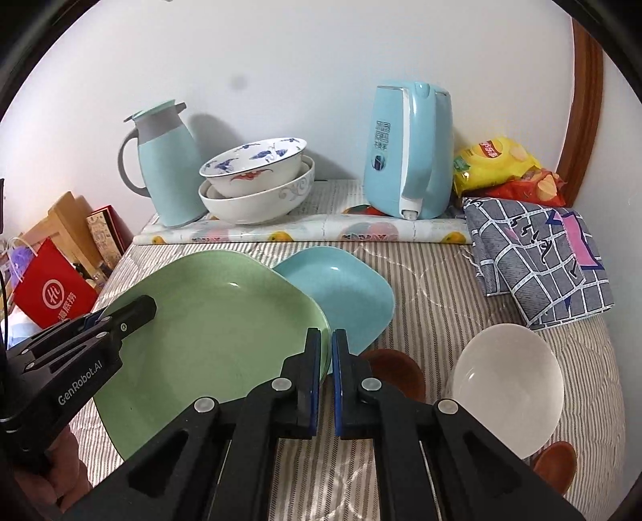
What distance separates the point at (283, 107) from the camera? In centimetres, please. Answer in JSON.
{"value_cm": 38}

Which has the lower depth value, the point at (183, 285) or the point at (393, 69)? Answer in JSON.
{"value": "point at (183, 285)"}

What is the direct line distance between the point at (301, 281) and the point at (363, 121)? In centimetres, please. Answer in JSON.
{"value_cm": 32}

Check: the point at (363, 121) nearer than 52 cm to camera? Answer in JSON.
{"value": true}

